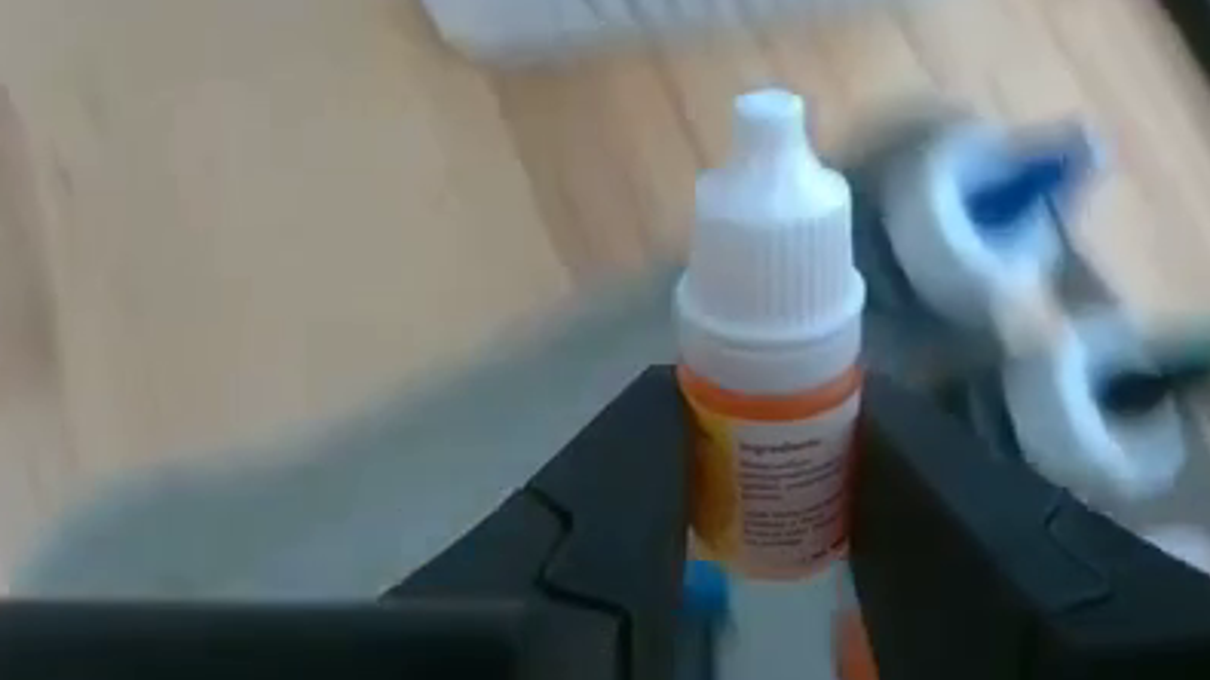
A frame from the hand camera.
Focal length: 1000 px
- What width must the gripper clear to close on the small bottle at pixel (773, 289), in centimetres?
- It's about 1.7 cm across.
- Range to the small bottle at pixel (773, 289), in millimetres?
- 86 mm from the camera.
